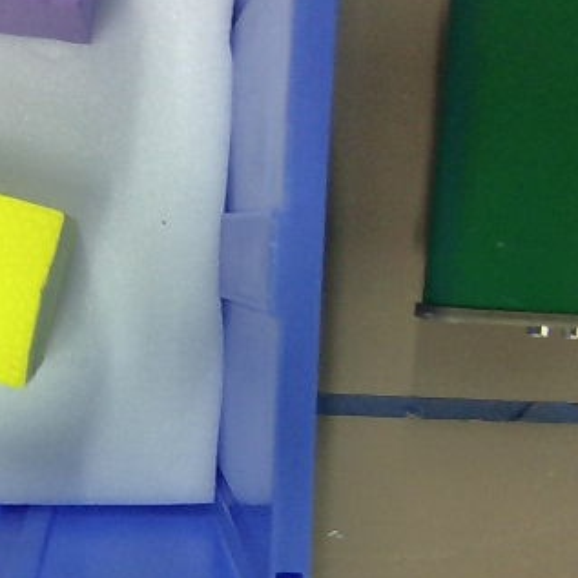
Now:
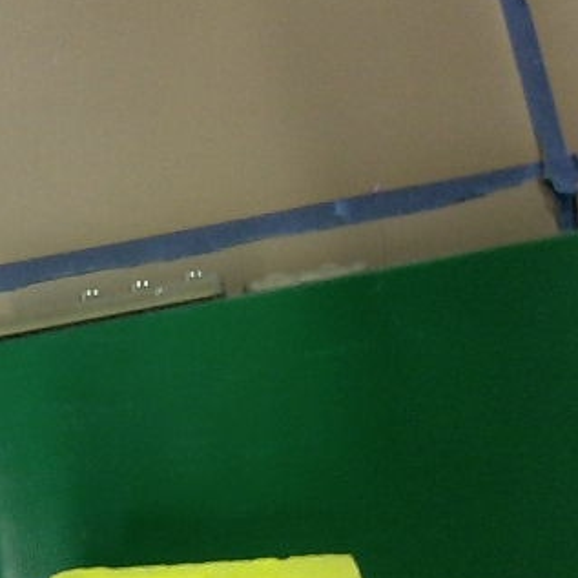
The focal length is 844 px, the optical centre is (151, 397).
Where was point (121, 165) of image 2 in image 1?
out of view
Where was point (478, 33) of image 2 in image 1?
out of view
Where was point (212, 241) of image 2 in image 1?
out of view
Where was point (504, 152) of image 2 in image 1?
out of view
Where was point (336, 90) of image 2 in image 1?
out of view
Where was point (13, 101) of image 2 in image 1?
out of view
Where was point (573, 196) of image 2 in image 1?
out of view
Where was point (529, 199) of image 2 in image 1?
out of view
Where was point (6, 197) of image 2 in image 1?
out of view
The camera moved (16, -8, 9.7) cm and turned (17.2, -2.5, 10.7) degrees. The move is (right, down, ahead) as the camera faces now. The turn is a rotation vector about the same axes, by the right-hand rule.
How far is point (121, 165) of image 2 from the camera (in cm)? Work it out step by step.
Match in image 1: out of view, so can't triangulate
Depth by eye: about 29.9 cm
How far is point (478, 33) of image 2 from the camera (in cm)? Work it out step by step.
Match in image 1: out of view, so can't triangulate
Depth by eye: about 30.3 cm
